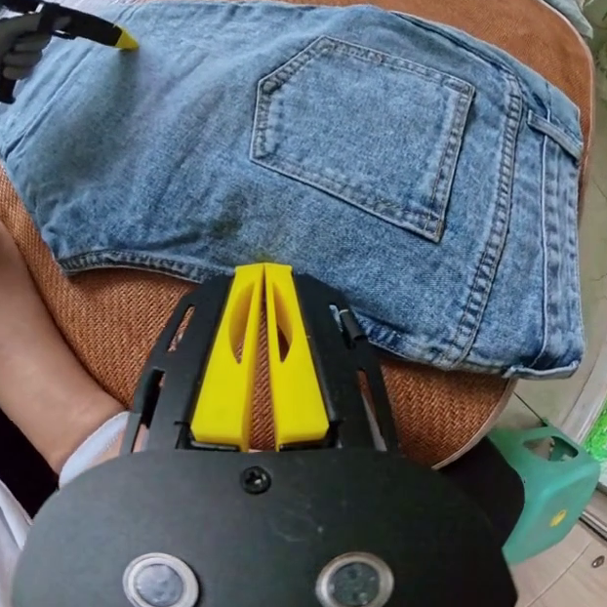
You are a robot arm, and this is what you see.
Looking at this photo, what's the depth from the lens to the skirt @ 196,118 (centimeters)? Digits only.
18.9
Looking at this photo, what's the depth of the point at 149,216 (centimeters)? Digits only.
18.4
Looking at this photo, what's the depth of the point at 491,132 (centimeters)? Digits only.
17.9
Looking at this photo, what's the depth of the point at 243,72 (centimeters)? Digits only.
18.7
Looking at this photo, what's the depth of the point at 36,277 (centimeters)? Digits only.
19.7
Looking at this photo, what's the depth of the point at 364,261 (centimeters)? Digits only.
17.7
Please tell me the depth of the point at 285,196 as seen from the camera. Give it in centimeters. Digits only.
18.2
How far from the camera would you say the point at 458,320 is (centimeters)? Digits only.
16.8
